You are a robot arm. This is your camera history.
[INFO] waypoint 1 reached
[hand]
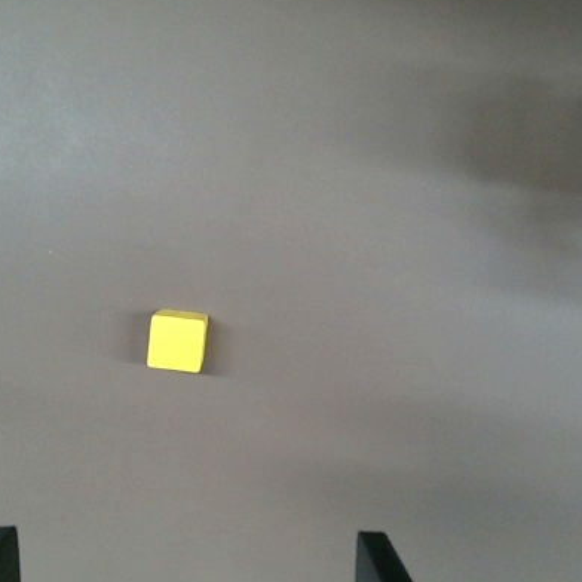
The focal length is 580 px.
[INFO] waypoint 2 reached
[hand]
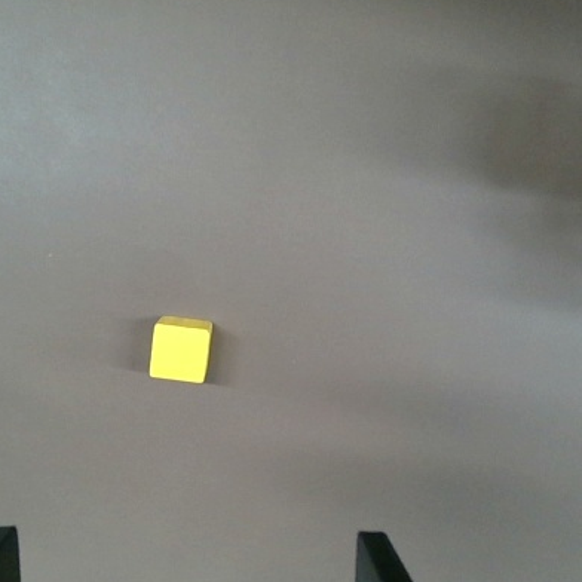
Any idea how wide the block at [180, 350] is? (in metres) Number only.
0.055

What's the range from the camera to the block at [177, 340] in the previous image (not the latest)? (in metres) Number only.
0.530

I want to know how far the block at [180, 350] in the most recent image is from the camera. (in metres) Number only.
0.513

